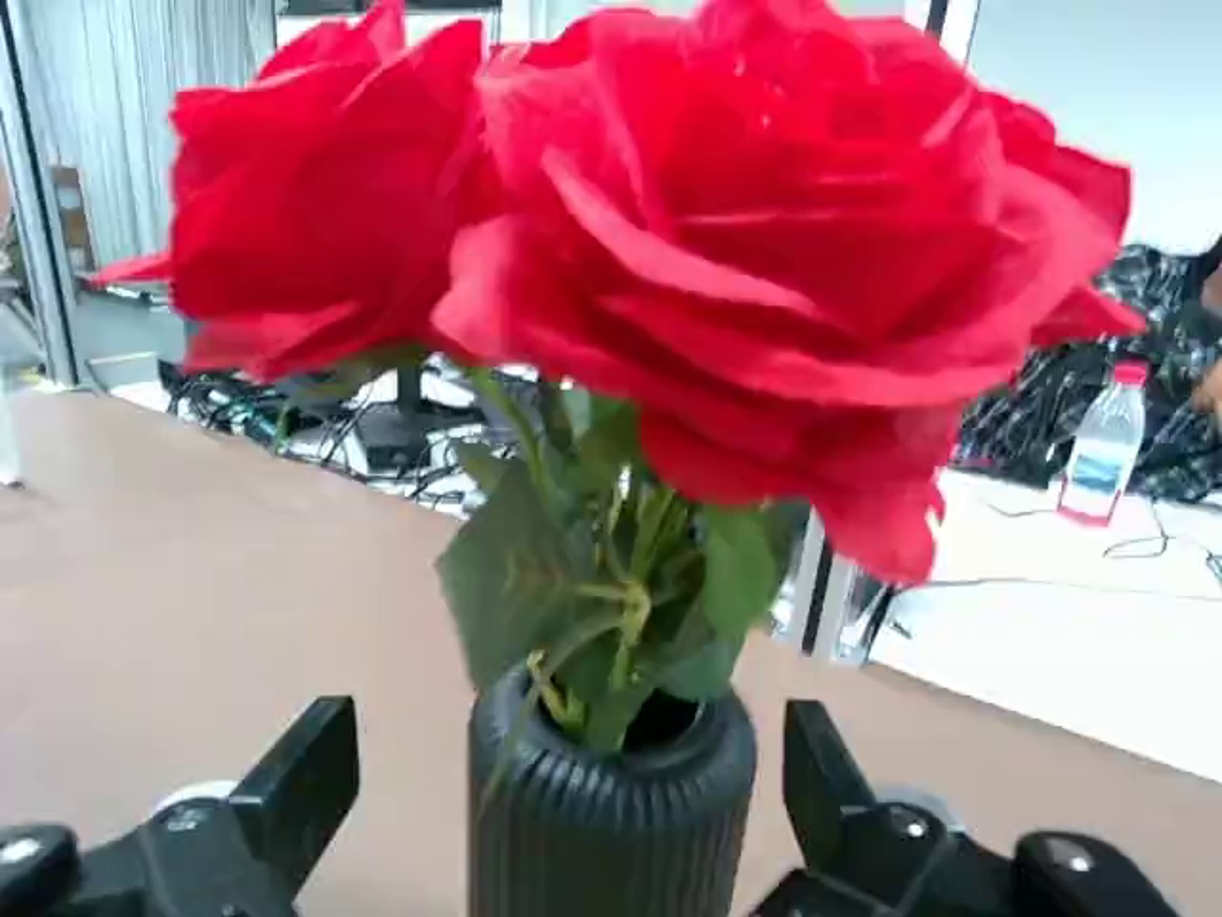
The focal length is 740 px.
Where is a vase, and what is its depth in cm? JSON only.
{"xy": [583, 831], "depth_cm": 18.5}
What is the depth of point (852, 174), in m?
0.118
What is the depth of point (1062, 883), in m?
0.084
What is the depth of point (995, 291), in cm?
11.7
